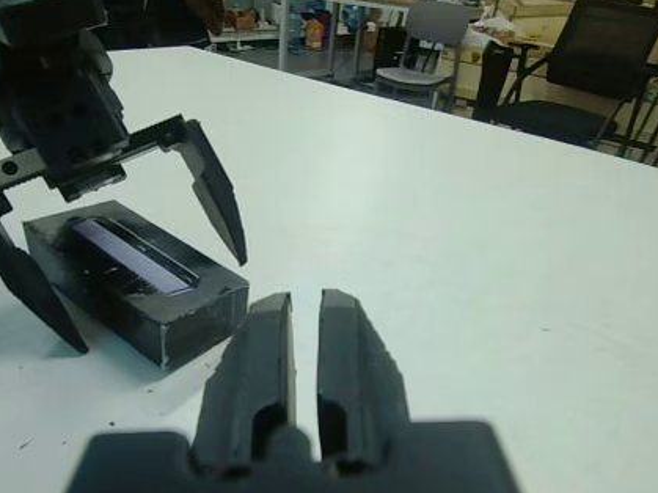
Distance (pixel (74, 223), pixel (383, 193)) (centimeters) = 23.7
pixel (383, 193) distance to camera (centimeters) = 39.8
pixel (162, 330) distance from viewpoint (centimeters) = 19.0
